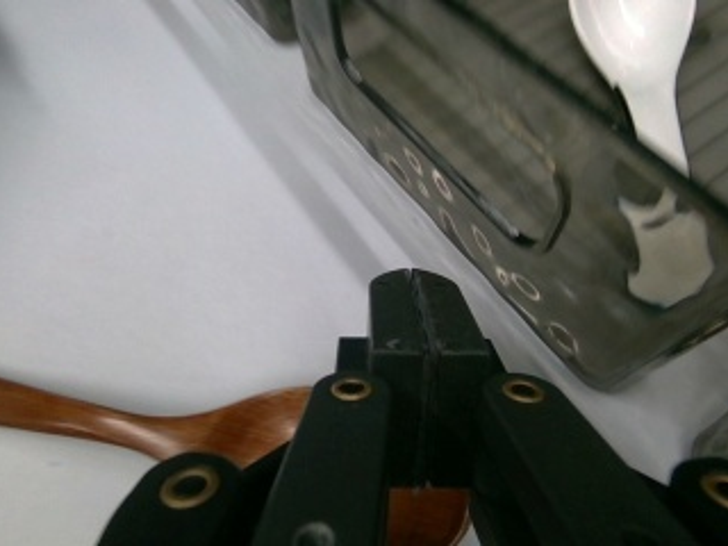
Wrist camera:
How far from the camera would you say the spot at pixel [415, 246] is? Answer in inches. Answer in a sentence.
It's about 6.0 inches away.
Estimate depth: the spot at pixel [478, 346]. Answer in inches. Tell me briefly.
2.8 inches, roughly.
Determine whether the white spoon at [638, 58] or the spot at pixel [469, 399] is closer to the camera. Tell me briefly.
Closer: the spot at pixel [469, 399]
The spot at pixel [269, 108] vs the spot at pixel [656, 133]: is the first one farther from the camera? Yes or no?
yes
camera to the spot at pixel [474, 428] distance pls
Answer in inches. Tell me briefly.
About 2.9 inches from the camera.
